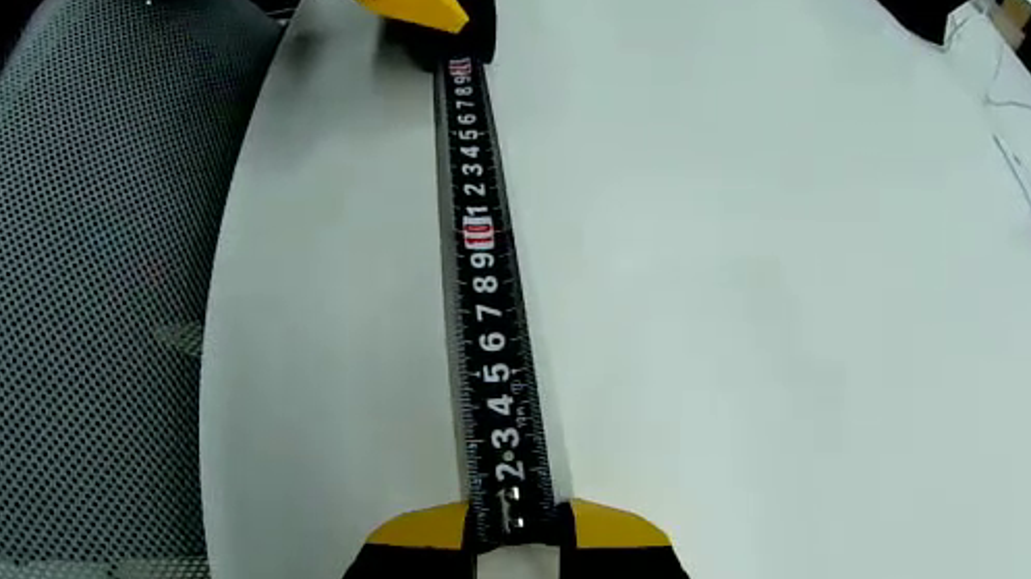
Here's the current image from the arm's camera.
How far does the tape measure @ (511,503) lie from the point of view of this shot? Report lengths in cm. 10.5
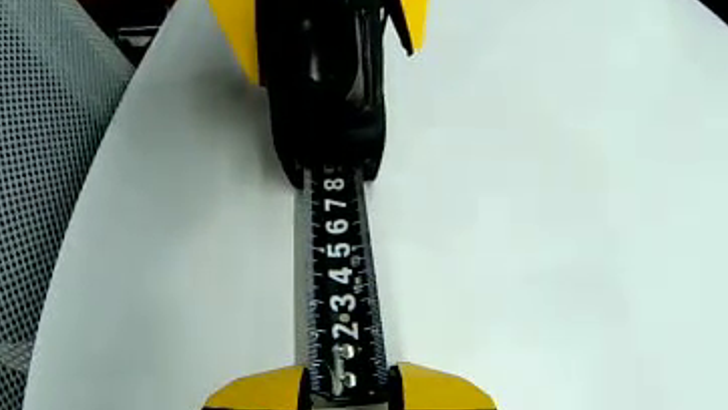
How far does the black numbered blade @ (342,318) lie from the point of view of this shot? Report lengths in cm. 12.7
